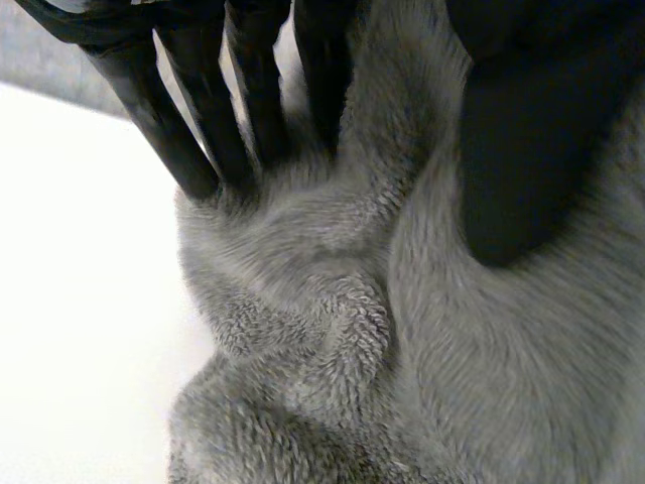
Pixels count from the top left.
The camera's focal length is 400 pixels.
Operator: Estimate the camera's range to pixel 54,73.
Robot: 409 mm.
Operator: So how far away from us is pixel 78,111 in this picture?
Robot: 404 mm.
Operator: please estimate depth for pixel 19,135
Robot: 370 mm.
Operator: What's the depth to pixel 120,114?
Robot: 432 mm.
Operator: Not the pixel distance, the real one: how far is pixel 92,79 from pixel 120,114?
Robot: 45 mm.
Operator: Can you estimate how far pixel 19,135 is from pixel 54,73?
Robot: 86 mm.
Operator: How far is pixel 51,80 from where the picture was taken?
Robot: 409 mm.
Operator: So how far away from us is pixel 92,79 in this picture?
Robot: 422 mm.
